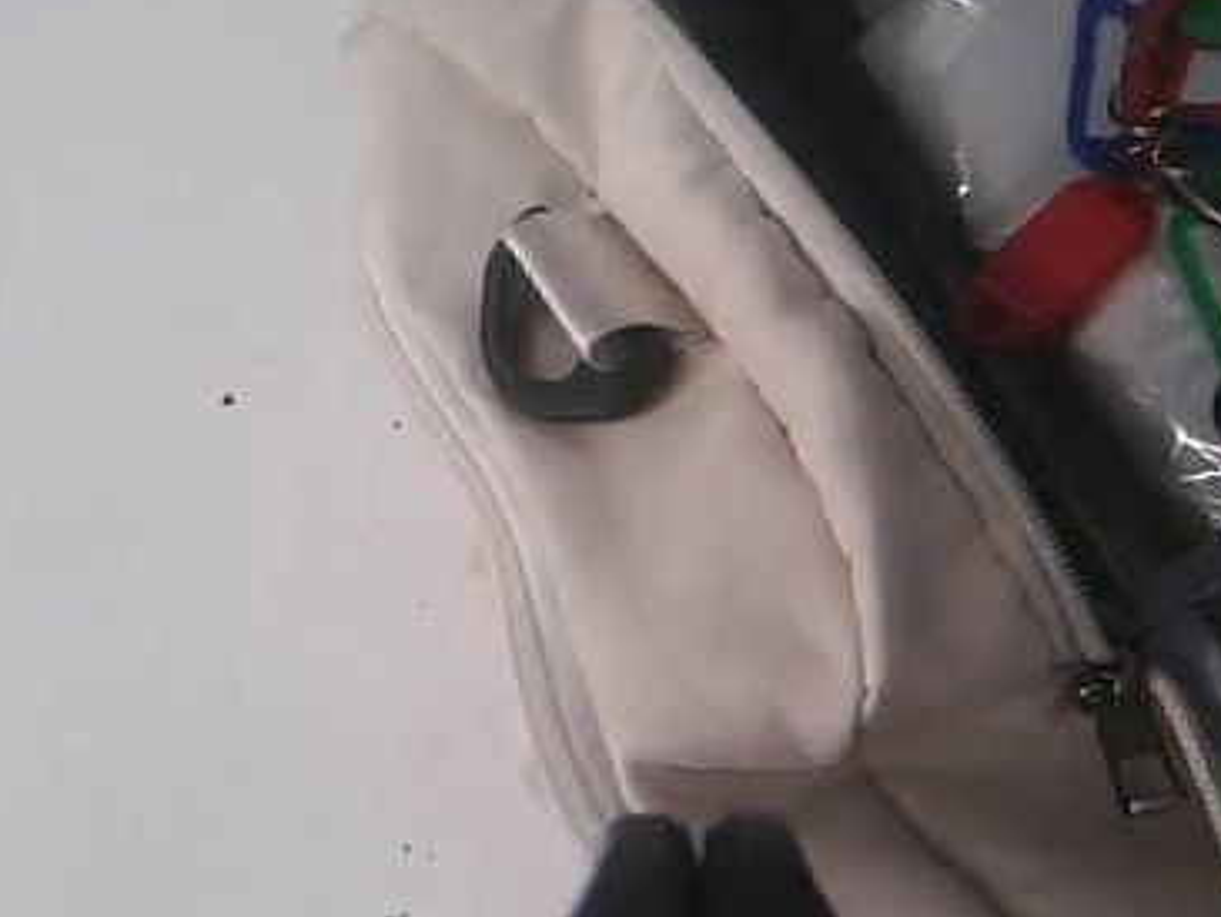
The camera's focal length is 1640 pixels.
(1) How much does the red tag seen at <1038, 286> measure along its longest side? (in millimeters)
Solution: approx. 43 millimeters
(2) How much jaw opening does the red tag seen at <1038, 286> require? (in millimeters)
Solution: approx. 21 millimeters
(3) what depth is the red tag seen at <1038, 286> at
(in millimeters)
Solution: approx. 336 millimeters
